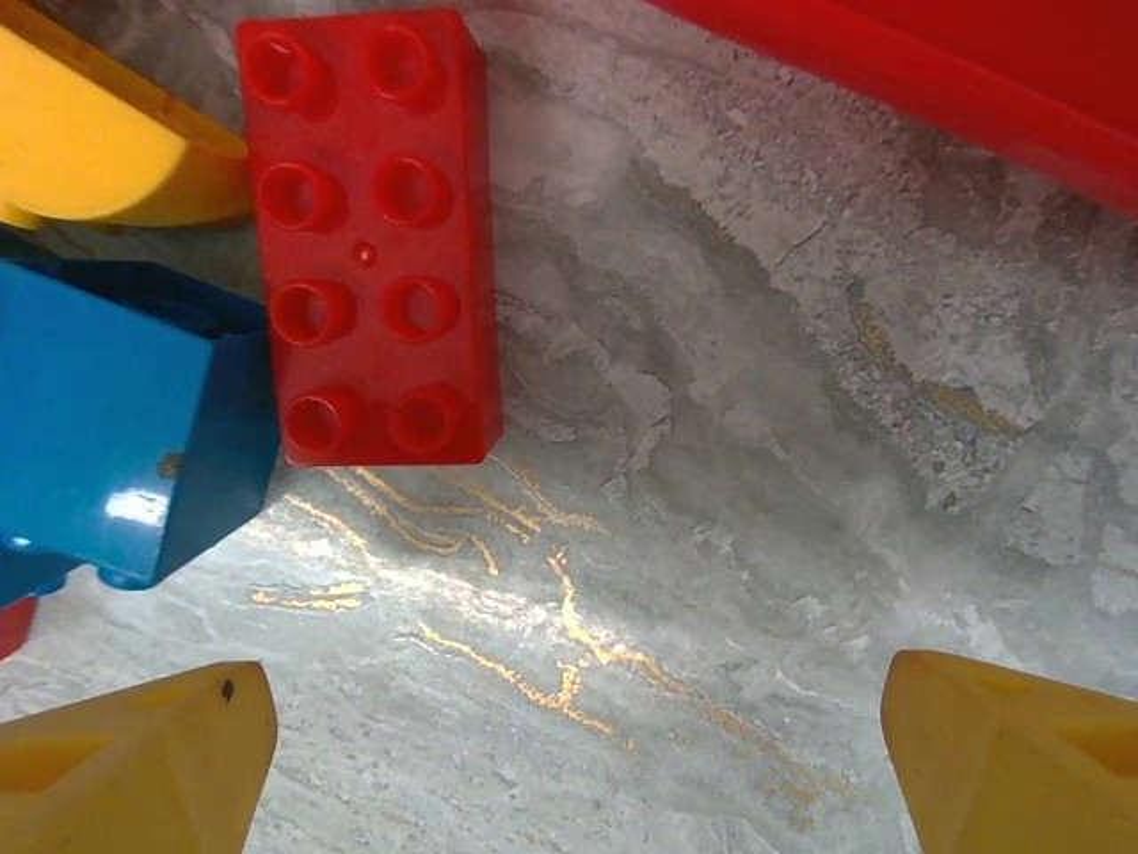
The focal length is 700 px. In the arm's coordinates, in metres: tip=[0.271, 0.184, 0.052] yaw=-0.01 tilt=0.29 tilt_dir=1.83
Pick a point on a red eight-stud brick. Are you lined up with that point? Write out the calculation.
Red eight-stud brick: at (370, 232)
Spot straight below the gripper: (593, 585)
Offset right in the image ≈ -0.030 m
Offset up in the image ≈ 0.063 m
Image right, in the arm's axes = (cos(yaw), sin(yaw)) = (cos(-0.01), sin(-0.01)) = (1.000, -0.010)
Image up, in the arm's axes = (-sin(yaw), cos(yaw)) = (0.010, 1.000)
Move = offset right × image right + offset up × image up = -0.030 × (1.000, -0.010) + 0.063 × (0.010, 1.000) = (-0.029, 0.063) m
Target = tip + move = (0.271, 0.184) + (-0.029, 0.063) = (0.242, 0.247) m
Length of the move = √((-0.029)² + 0.063²) = 0.069 m
Lined up (within 0.02 m)? 0.069 ≥ 0.02, so no
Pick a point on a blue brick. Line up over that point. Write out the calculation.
Blue brick: at (107, 427)
Spot straight below the gripper: (593, 585)
Offset right in the image ≈ -0.064 m
Offset up in the image ≈ 0.036 m
Image right, in the arm's axes = (cos(yaw), sin(yaw)) = (cos(-0.01), sin(-0.01)) = (1.000, -0.010)
Image up, in the arm's axes = (-sin(yaw), cos(yaw)) = (0.010, 1.000)
Move = offset right × image right + offset up × image up = -0.064 × (1.000, -0.010) + 0.036 × (0.010, 1.000) = (-0.064, 0.037) m
Target = tip + move = (0.271, 0.184) + (-0.064, 0.037) = (0.207, 0.221) m
Length of the move = √((-0.064)² + 0.037²) = 0.074 m
Already lined up (within 0.02 m)? 0.074 ≥ 0.02, so no
